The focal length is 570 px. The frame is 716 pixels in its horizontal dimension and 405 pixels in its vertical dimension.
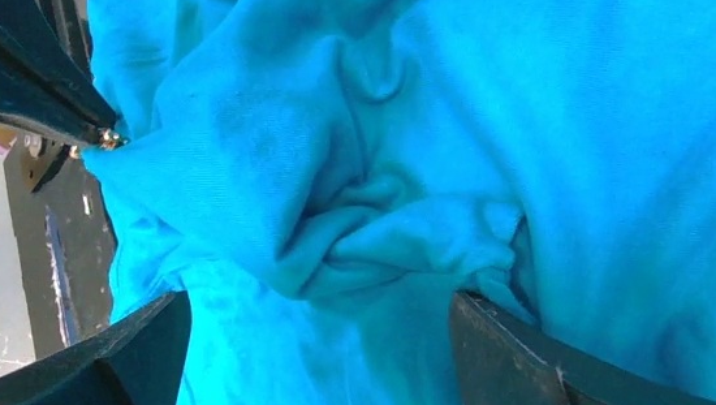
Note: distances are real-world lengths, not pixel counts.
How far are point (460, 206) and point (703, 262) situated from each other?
54 millimetres

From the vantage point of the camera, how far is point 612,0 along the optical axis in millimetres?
133

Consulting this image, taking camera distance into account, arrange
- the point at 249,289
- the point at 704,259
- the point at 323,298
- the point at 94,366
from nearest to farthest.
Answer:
the point at 94,366 → the point at 704,259 → the point at 323,298 → the point at 249,289

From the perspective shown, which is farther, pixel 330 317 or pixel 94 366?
pixel 330 317

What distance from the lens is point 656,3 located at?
5.04 inches

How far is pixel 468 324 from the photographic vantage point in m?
0.132

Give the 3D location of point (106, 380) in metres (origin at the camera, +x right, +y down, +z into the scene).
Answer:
(-0.042, 0.030, 0.090)

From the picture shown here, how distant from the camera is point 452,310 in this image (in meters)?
0.145

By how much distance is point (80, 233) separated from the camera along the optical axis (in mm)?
331

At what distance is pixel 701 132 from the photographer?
0.122 m

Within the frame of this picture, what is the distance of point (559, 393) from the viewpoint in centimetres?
8.2

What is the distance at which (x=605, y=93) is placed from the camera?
5.23 inches

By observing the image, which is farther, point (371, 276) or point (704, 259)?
point (371, 276)

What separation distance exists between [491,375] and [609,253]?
4.1 centimetres

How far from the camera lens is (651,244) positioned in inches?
4.95

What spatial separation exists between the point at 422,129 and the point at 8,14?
106 millimetres

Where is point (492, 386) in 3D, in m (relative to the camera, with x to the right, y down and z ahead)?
(0.027, 0.037, 0.112)

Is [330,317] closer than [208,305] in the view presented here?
Yes

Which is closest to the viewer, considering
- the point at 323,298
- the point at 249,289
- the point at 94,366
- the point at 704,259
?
the point at 94,366

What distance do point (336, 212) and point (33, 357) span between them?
0.311 m

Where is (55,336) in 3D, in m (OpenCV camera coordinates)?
(-0.190, 0.084, 0.338)

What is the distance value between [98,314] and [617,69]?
11.36 inches

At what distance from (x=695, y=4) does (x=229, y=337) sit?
0.161m
